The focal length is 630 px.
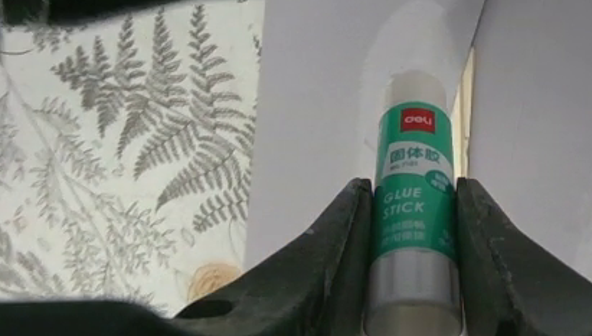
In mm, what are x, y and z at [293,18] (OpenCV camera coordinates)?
(-1, -61, 256)

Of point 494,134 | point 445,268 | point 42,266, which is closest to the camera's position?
point 445,268

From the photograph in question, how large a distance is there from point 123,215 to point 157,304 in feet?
0.159

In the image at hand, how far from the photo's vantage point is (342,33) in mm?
249

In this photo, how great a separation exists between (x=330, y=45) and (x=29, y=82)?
0.528 feet

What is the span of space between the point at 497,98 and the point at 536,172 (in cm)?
3.2

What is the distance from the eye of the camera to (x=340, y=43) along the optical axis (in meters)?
0.250

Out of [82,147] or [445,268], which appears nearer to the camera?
[445,268]

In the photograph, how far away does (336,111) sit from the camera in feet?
0.855

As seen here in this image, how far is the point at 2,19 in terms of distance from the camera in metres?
0.183

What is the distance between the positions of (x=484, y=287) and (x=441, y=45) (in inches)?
6.21

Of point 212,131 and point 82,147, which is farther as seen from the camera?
point 82,147

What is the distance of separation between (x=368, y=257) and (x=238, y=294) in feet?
0.151

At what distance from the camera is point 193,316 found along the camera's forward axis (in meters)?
0.077

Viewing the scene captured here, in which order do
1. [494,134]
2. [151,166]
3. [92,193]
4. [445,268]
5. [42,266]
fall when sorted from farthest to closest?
[42,266] → [92,193] → [151,166] → [494,134] → [445,268]

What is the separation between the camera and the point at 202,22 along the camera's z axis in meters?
0.276

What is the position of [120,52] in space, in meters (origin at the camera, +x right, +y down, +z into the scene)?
(-0.078, -0.053, 0.300)

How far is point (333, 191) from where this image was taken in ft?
0.894

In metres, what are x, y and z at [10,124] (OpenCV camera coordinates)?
(-0.140, -0.023, 0.343)

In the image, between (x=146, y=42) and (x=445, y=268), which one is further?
(x=146, y=42)

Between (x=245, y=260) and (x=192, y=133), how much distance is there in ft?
0.209

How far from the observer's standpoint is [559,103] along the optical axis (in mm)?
218

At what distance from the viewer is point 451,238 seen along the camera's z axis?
130mm
